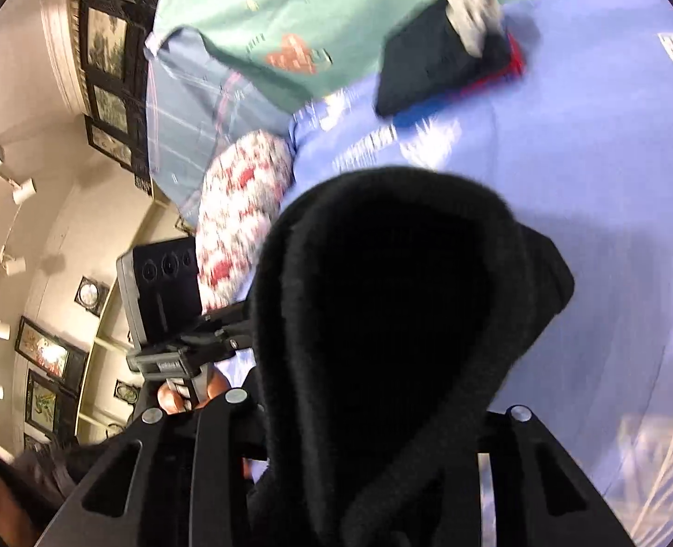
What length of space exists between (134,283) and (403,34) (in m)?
0.466

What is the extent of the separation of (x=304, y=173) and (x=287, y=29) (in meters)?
0.372

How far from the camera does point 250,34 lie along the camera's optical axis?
0.477 metres

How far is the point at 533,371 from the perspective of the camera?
0.166m

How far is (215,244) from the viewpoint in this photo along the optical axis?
74.5 cm

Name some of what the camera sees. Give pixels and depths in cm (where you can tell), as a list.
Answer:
- floral pillow (244, 208): 73.5 cm
- pants (378, 319)

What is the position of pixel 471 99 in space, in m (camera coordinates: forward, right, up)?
(0.297, 0.180, 0.231)

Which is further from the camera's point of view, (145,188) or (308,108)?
(145,188)

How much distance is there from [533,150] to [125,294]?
404 millimetres

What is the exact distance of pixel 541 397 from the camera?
151 millimetres

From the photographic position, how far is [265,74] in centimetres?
62.9

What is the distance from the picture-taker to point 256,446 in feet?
0.222

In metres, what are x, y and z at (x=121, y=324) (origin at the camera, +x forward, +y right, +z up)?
(1.935, -1.862, -0.452)

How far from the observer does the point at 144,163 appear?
1.500 metres

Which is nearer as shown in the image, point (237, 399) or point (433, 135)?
point (237, 399)

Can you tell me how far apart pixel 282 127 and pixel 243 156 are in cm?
14.2

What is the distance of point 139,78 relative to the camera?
2.728 feet

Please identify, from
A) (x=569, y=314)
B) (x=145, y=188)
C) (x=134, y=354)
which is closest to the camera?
(x=569, y=314)
